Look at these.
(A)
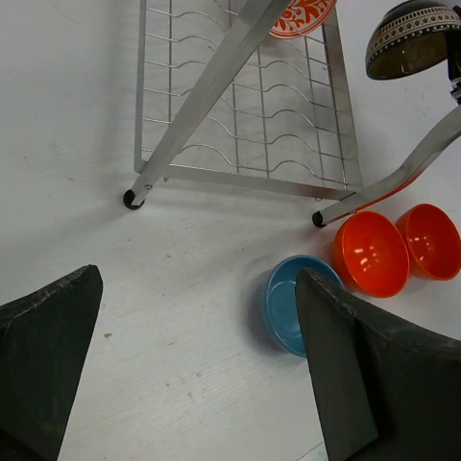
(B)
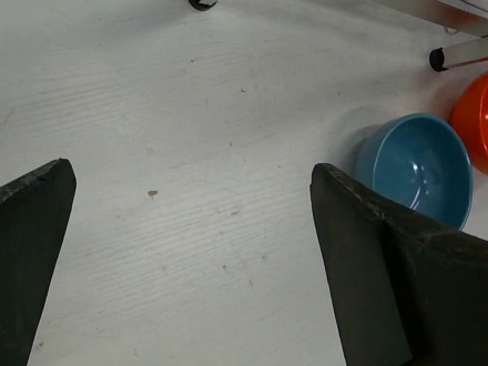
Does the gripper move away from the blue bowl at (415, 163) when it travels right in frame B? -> no
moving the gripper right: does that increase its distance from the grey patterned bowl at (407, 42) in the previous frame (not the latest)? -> no
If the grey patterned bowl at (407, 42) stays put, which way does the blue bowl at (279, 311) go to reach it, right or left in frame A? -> right
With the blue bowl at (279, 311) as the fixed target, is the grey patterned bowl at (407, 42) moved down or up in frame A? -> down
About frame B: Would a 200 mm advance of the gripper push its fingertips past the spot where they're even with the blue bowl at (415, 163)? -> yes
